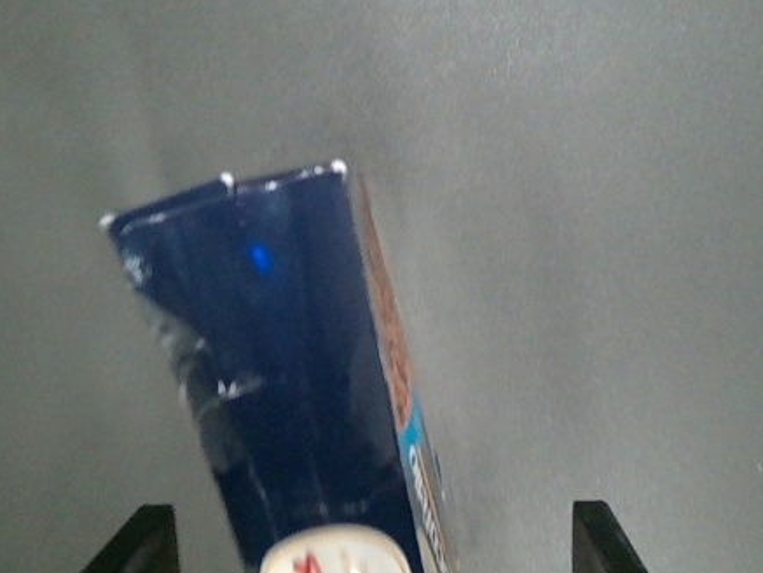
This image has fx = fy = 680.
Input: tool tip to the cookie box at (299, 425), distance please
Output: 2.9 centimeters
